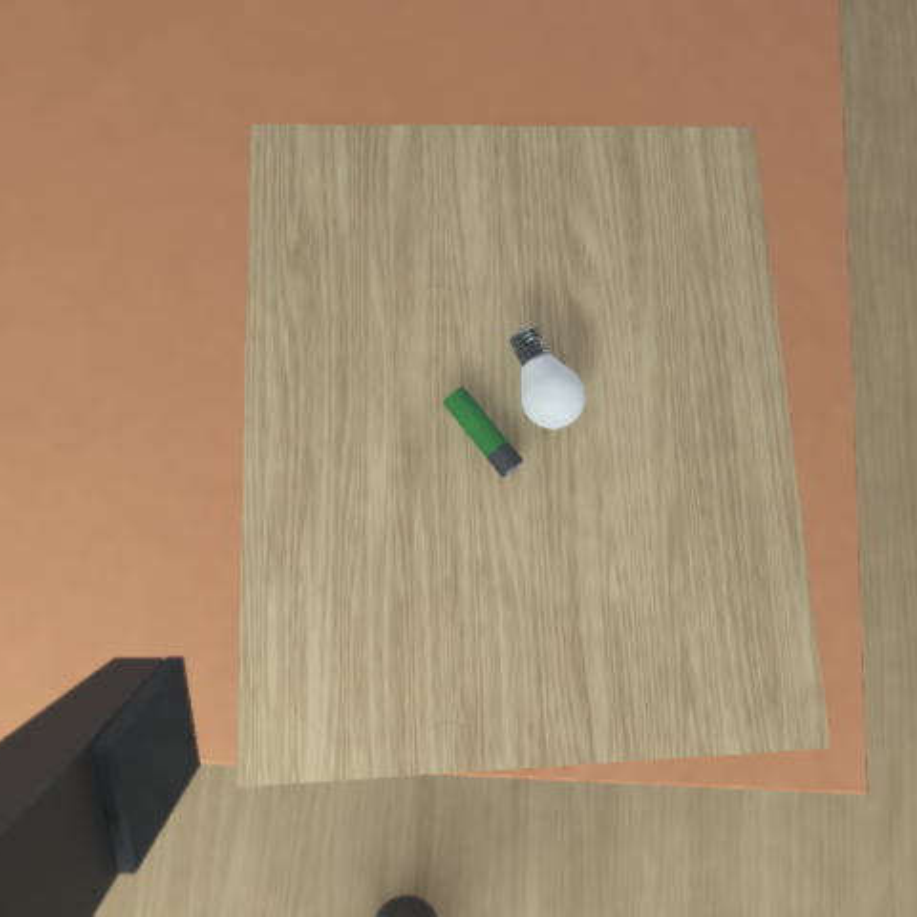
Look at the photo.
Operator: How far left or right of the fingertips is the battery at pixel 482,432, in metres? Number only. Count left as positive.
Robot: 0.027
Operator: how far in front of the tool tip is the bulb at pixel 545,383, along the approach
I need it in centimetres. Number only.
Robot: 27.5
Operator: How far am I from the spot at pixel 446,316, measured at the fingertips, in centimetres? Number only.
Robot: 32.4
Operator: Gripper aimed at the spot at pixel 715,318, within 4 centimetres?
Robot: no
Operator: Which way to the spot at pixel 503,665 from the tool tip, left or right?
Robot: left
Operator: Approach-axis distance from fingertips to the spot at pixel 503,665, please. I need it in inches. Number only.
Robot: 9.3
